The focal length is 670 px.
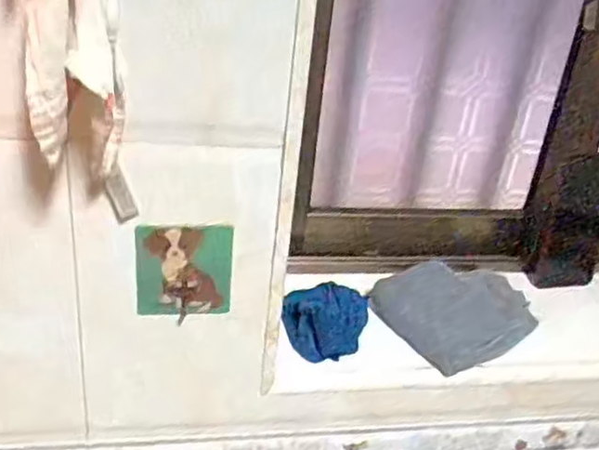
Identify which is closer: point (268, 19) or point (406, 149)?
point (268, 19)

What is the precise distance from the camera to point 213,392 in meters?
0.619

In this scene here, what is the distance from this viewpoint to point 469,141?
0.803m

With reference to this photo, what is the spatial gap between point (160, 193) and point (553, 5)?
1.587 feet

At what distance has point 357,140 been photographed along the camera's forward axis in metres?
0.777

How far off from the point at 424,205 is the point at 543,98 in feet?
0.617

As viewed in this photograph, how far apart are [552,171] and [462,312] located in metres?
0.216

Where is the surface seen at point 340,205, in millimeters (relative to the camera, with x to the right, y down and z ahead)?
(51, -24, 835)

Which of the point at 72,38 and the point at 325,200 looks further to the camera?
the point at 325,200

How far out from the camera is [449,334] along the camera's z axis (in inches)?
27.44

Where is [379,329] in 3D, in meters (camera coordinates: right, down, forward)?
(0.083, 0.108, 0.693)

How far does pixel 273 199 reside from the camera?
52.5 cm

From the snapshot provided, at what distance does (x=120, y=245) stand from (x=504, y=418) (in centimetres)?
44.0

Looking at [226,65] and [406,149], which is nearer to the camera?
[226,65]

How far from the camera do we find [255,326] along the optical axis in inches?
23.08

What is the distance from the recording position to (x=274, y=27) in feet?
1.520

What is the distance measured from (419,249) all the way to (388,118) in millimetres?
191

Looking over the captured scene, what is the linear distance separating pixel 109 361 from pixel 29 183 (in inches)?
6.89

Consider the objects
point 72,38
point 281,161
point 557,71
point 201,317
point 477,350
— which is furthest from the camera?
point 557,71

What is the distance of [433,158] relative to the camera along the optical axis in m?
0.818

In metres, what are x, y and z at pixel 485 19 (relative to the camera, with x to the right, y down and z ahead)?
(0.204, -0.225, 0.738)

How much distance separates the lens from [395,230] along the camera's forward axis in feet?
2.803

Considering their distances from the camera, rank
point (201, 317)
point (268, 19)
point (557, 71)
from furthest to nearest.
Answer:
point (557, 71)
point (201, 317)
point (268, 19)
